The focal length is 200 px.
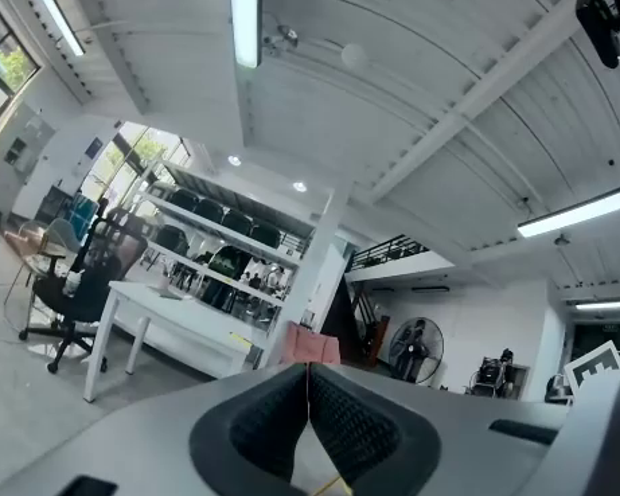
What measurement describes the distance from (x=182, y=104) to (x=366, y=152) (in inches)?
122.29

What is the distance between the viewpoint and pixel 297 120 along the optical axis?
2.58 m

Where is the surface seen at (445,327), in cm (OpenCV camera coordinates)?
(383.6, 217.6, 484.7)

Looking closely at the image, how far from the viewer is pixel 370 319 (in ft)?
21.40

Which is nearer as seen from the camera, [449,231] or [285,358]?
[285,358]

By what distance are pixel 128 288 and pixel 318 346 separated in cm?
217.2

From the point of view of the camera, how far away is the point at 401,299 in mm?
7035

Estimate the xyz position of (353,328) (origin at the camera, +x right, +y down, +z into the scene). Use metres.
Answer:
(1.458, 2.712, 6.457)

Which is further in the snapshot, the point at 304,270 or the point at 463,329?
the point at 463,329

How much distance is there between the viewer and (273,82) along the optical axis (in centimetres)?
211.7

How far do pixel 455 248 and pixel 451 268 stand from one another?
1053mm

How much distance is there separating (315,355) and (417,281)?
5.17 m

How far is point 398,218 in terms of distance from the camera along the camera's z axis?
3396 mm

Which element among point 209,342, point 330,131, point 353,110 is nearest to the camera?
point 209,342

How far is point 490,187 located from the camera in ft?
6.96

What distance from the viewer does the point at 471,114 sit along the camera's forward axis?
1363mm

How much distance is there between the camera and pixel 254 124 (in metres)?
2.90

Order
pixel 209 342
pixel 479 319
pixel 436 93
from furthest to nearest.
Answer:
pixel 479 319 → pixel 436 93 → pixel 209 342

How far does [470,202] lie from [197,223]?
12.510 feet

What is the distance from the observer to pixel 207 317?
1303 millimetres

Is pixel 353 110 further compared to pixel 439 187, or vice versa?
pixel 439 187

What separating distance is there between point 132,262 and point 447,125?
3.25 m

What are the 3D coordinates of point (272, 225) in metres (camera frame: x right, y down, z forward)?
(-0.550, -0.339, 2.964)
